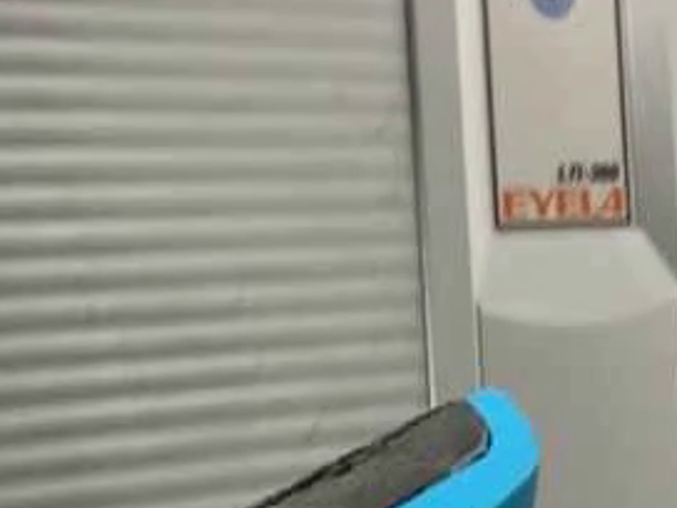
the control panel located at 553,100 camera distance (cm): 20.8
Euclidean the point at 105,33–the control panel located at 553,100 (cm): 8.1
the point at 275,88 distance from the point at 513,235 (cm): 5.1
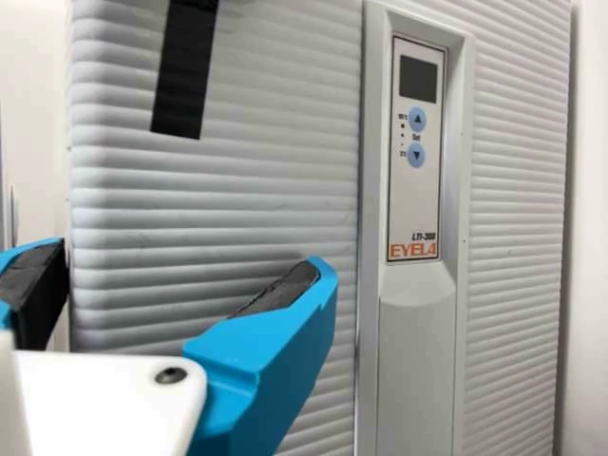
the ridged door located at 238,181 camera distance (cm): 14.2
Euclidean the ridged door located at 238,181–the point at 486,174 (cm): 11.8
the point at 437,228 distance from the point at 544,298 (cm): 8.0
